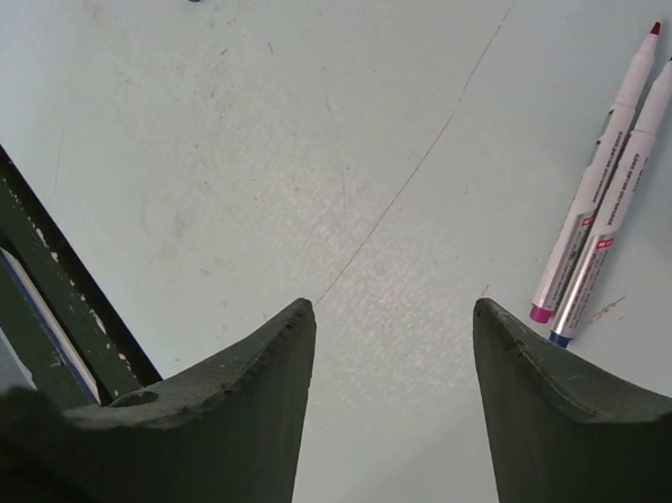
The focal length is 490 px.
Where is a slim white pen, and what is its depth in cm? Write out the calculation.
Position in the image: (595, 180)
Endpoints: (538, 321), (657, 23)
Size in pixels = √((657 - 538)² + (321 - 23)²) = 321 px
True size ≈ 13.3 cm
Distance from the camera = focal length · true size / size in pixels = 490 · 13.3 / 321 = 20.3 cm
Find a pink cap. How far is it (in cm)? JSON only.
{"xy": [541, 313], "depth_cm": 22.1}
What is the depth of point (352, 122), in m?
0.266
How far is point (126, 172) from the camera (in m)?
0.357
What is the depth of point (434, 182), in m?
0.248
